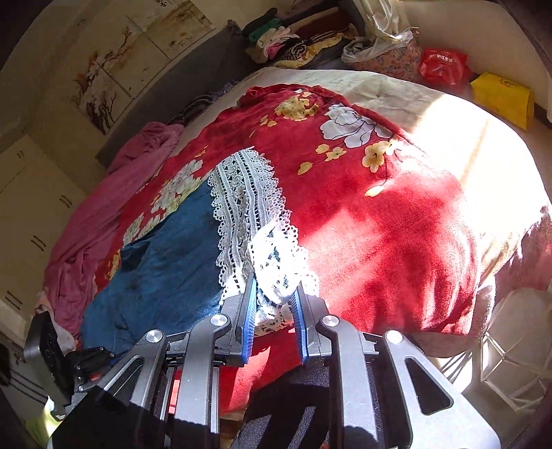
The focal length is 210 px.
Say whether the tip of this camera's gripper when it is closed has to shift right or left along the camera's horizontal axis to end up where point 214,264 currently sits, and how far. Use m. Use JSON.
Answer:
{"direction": "left", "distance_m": 0.053}

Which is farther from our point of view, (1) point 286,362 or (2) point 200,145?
(2) point 200,145

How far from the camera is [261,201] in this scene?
17.7 cm

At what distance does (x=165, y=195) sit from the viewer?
44.8cm

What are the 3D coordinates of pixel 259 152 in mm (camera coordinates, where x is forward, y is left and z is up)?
(275, 20, 102)

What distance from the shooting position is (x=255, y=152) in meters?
0.24

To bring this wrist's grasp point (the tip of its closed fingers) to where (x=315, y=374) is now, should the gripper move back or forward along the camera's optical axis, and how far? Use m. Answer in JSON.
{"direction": "back", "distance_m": 0.028}

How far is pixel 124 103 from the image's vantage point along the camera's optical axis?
165.3 cm

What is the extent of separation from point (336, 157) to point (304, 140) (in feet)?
0.23

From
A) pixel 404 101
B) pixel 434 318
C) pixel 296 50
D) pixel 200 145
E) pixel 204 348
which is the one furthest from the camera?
pixel 296 50

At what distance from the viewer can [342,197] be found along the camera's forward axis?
163 millimetres

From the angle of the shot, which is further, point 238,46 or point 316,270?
point 238,46

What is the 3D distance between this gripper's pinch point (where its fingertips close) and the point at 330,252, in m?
0.04

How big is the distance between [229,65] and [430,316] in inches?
88.27

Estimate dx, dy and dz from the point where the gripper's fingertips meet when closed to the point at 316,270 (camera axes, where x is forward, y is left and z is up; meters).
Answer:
(0.004, -0.026, 0.009)

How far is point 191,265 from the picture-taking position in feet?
0.66

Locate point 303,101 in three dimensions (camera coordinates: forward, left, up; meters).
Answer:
(0.303, -0.049, 0.208)

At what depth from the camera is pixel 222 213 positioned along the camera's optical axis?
205 millimetres

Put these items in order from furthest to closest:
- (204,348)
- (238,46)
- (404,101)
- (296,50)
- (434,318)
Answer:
(238,46) → (296,50) → (404,101) → (434,318) → (204,348)

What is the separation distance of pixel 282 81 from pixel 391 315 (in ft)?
2.62

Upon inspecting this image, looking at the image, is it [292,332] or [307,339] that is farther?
[292,332]

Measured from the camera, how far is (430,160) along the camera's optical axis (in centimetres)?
12.6

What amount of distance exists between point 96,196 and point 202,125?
2.170ft

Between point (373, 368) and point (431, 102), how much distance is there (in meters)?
0.28

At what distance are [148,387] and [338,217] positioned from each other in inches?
5.80

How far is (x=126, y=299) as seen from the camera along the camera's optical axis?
0.831ft

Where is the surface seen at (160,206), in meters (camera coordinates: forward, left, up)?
(0.430, 0.255, 0.048)
